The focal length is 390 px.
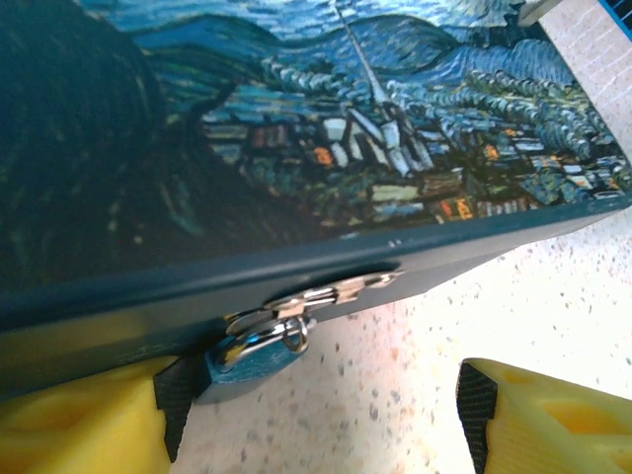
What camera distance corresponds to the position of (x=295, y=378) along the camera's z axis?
0.113 meters

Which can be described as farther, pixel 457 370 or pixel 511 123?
pixel 457 370

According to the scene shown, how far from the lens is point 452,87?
77 mm

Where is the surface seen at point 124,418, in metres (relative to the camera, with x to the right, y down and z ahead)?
(-0.033, 0.031, 0.065)

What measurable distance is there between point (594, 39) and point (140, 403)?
483 mm

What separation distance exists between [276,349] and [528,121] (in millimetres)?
74

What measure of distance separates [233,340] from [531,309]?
0.142m

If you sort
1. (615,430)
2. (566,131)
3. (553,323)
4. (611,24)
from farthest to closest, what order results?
(611,24) → (553,323) → (566,131) → (615,430)

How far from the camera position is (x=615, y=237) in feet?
0.737

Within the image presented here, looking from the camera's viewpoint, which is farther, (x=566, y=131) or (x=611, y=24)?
(x=611, y=24)

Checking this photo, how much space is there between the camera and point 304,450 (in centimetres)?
10.5

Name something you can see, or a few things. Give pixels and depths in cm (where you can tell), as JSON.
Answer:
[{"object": "padlock", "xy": [252, 357], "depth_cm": 8.4}, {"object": "silver hasp", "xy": [336, 291]}]

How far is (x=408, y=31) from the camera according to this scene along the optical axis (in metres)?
0.078

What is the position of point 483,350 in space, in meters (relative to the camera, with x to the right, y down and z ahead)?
(0.064, 0.043, 0.146)

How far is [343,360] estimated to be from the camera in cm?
12.1

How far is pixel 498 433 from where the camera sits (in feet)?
0.242

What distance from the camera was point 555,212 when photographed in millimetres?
72

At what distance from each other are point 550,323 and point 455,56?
138mm
